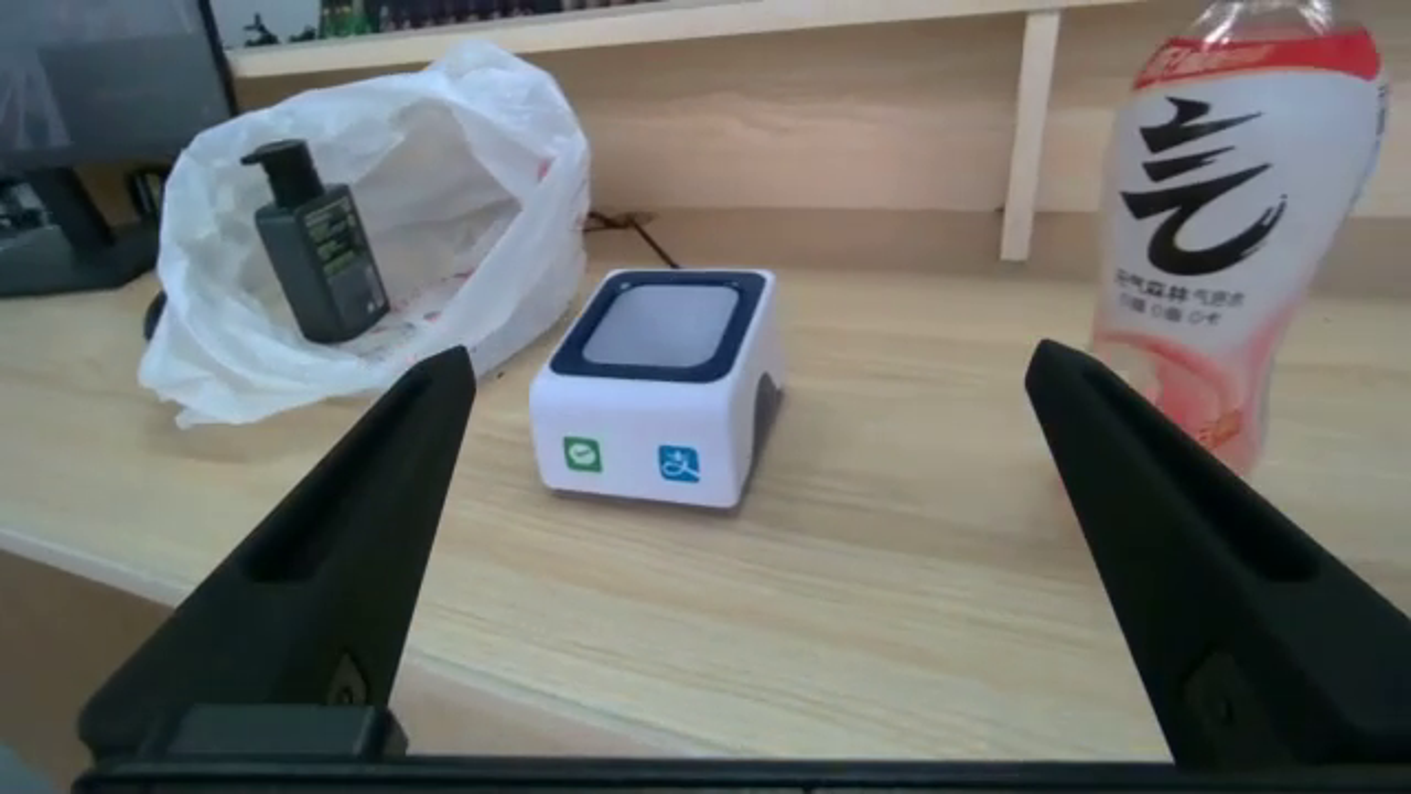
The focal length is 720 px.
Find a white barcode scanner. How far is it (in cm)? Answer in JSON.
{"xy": [653, 413], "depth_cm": 31.0}
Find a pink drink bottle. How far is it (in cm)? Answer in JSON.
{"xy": [1204, 210], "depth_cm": 20.7}
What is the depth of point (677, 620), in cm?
29.4
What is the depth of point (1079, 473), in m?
0.108
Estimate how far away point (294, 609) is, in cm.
7.3
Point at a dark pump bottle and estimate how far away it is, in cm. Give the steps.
Position in the image: (316, 243)
Edges: (277, 143), (354, 335)
Apparent size = √((354 - 277)² + (335 - 143)²) = 207 px
Physical size ≈ 14.0 cm
Distance from the camera = focal length · physical size / apparent size = 720 · 14.0 / 207 = 48.7 cm
